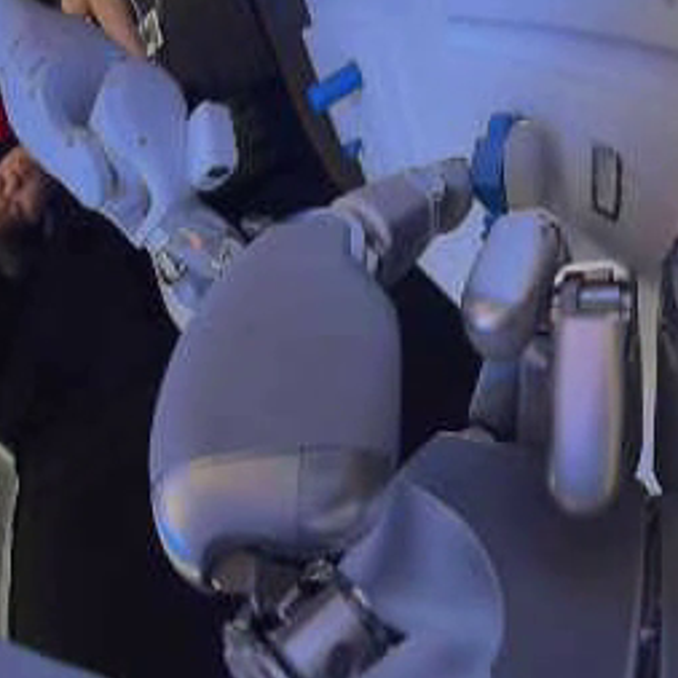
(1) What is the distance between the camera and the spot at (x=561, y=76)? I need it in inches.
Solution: 3.4 in.
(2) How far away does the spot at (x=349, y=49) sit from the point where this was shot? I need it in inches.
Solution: 8.5 in.
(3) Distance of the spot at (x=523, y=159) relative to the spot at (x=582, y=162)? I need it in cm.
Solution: 2.1 cm.
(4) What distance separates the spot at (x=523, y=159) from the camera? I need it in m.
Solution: 0.108 m.
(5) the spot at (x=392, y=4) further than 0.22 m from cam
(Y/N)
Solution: N.
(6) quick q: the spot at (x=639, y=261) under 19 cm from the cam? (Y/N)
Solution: Y.
